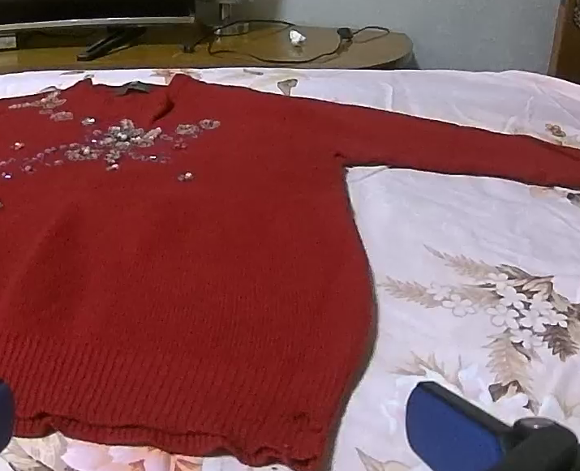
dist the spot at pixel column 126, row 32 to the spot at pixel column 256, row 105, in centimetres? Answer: 72.8
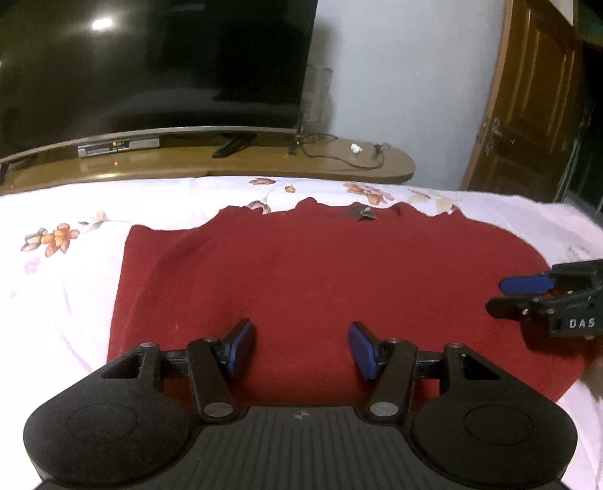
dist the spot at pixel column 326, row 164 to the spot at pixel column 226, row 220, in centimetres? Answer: 55.1
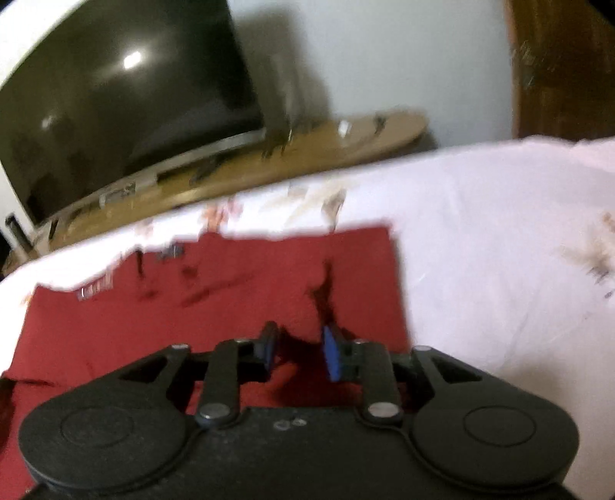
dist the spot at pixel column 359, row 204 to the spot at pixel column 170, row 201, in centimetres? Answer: 60.2
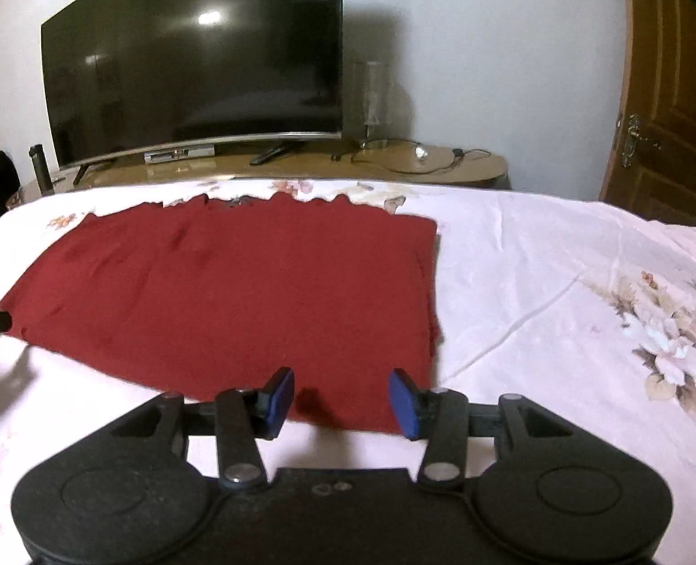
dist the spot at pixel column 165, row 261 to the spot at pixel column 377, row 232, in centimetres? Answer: 20.0
